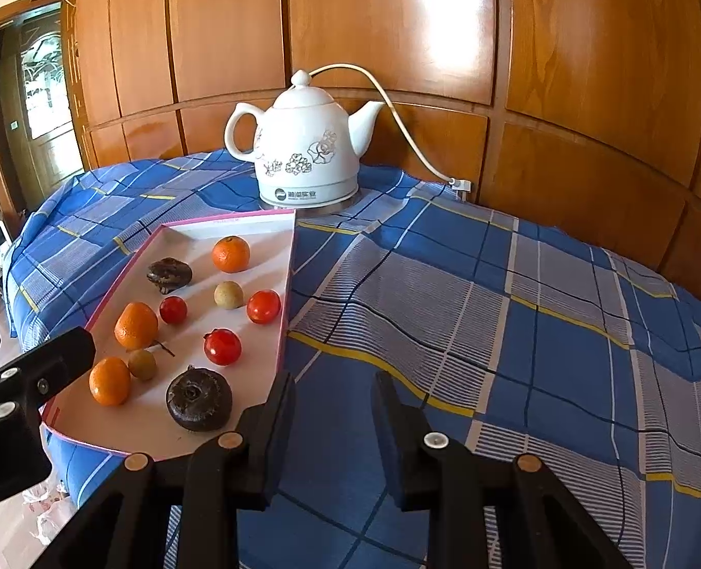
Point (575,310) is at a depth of 29 centimeters.
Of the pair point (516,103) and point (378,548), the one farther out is point (516,103).
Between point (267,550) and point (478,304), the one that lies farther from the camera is point (478,304).
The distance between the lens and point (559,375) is 22 centimeters.
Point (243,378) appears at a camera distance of 21 centimeters.
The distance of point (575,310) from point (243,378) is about 34 centimeters.
